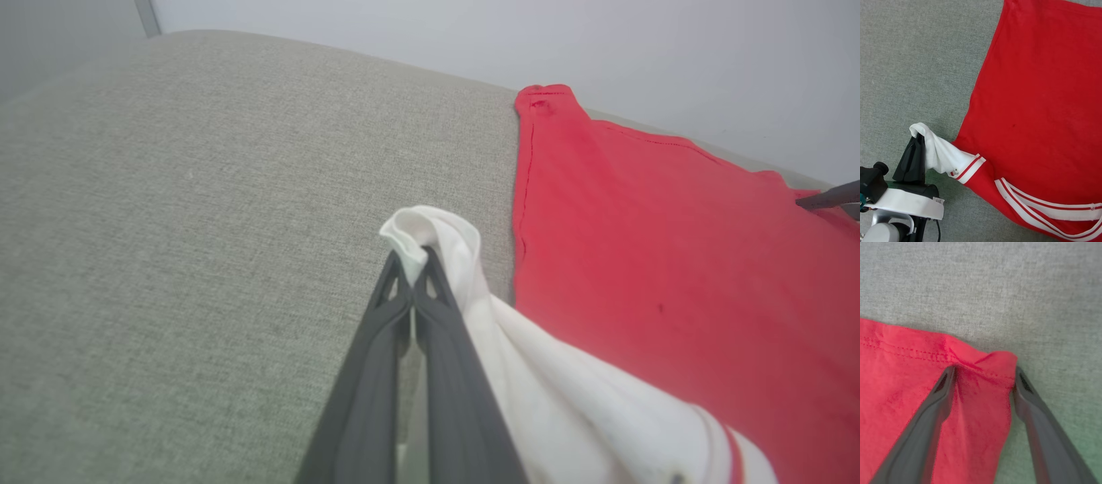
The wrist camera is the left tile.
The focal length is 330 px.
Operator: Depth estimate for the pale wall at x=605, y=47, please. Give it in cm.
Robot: ~46.4 centimeters.
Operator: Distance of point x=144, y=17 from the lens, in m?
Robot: ~0.508 meters.
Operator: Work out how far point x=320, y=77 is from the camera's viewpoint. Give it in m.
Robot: ~0.286 meters.
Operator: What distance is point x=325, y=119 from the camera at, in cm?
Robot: ~23.7 centimeters.
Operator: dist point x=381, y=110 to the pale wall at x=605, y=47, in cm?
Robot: ~39.5 centimeters.
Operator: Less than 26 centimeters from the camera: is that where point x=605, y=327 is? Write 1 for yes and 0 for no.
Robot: 1
